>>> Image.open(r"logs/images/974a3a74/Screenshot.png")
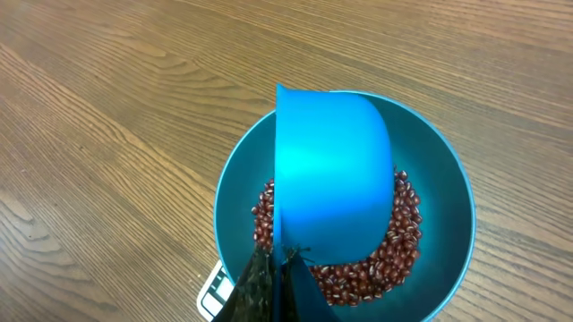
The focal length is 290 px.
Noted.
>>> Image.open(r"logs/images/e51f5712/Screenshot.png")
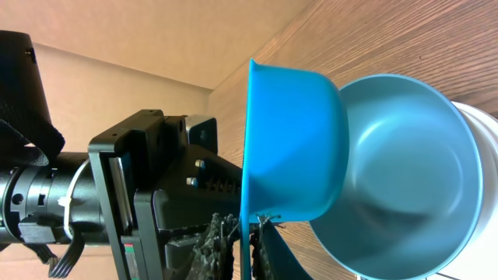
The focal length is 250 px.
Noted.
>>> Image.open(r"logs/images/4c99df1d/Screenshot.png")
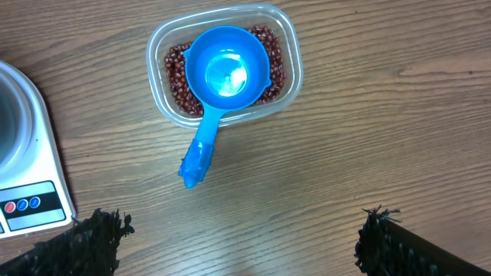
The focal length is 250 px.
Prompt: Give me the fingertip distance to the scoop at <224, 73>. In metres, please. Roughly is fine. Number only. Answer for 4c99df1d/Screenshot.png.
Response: 0.23

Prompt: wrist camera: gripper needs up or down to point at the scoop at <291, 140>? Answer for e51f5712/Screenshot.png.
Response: up

